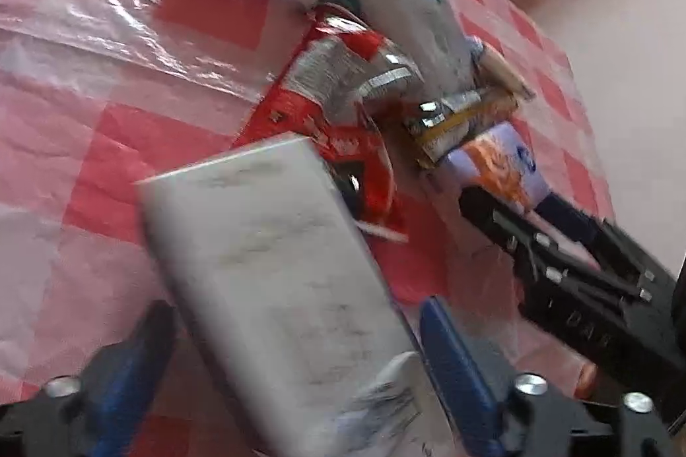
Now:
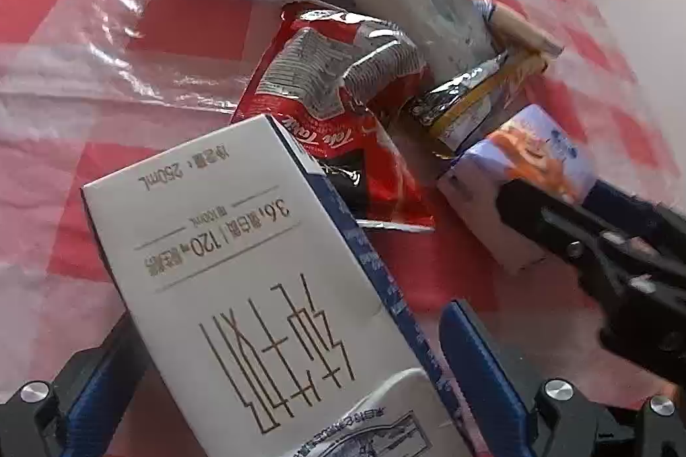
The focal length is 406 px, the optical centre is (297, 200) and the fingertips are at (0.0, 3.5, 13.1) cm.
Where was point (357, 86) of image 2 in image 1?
[368, 103]
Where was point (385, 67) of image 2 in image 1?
[394, 91]
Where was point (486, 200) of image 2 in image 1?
[452, 196]
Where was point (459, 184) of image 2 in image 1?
[433, 180]
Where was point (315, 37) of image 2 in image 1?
[340, 48]
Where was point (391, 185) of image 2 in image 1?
[383, 197]
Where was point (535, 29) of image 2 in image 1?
[515, 73]
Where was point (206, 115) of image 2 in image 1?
[226, 97]
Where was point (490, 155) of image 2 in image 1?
[462, 163]
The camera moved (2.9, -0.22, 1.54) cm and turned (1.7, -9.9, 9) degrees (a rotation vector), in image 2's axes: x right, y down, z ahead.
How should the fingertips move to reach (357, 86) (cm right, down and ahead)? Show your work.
In image 1: (368, 103)
Lens distortion: small
With the camera's turn undone = (368, 103) rotated by (-1.7, 9.9, -9) degrees = (426, 96)
Shift in x = 426 − 357 = 69 px
Pixels from centre = 426 − 297 = 129 px
Depth = (focal length × move right − pixels from centre × move ahead) ÷ shift = (406 × 2.9 − 129 × 1.54) ÷ 69 = (1177.4 − 198.66) ÷ 69 = 978.74 ÷ 69 = 14.2 cm
Right of the camera ≈ 2.2 cm
Down from the camera ≈ -4.1 cm
Offset = (right, down, depth) − fingertips = (2.2, -4.1, 14.2) − (0.0, 3.5, 13.1) = (2.2, -7.6, 1.1) cm
Between the fingers? no
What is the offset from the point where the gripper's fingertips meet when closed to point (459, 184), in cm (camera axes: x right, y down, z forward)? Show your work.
In image 1: (433, 180)
Lens distortion: small
With the camera's turn undone = (433, 180) rotated by (-1.7, 9.9, -9) degrees = (512, 163)
Shift in x = 512 − 459 = 53 px
Pixels from centre = 512 − 297 = 215 px
Depth = (focal length × move right − pixels from centre × move ahead) ÷ shift = (406 × 2.9 − 215 × 1.54) ÷ 53 = (1177.4 − 331.1) ÷ 53 = 846.3 ÷ 53 = 16.0 cm
Right of the camera ≈ 6.8 cm
Down from the camera ≈ -0.7 cm
Offset = (right, down, depth) − fingertips = (6.8, -0.7, 16.0) − (0.0, 3.5, 13.1) = (6.8, -4.2, 2.9) cm
Between the fingers? no
